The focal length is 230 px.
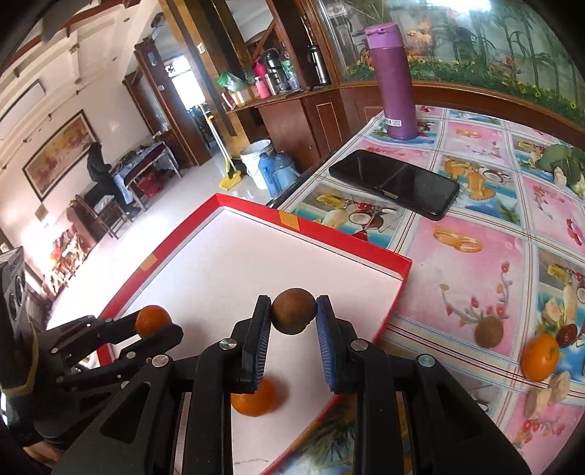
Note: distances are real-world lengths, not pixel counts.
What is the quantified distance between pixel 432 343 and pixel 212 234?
0.888ft

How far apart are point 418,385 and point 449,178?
0.262m

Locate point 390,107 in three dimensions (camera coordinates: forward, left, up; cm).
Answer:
(31.3, -17.5, 23.9)

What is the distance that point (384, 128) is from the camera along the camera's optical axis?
15.18 inches

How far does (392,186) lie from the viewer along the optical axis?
241mm

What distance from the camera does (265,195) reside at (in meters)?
1.876

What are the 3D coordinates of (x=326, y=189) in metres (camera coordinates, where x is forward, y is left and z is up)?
(0.290, -0.047, 0.073)

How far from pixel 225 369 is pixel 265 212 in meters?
0.196

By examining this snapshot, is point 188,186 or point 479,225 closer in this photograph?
point 479,225

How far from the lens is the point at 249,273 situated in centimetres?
22.0

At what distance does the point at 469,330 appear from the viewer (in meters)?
0.121

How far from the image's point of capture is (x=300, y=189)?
29.9 centimetres

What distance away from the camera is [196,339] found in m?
0.182

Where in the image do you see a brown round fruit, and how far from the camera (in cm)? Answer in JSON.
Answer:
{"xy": [293, 315], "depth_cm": 11.2}

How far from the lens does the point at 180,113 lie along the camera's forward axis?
2802 millimetres

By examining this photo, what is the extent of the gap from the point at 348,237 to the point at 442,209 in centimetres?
11.9

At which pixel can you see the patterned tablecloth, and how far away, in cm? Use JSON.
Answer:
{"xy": [475, 263], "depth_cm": 15.2}

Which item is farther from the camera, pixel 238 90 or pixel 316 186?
pixel 238 90

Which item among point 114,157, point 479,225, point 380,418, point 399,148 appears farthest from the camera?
point 114,157
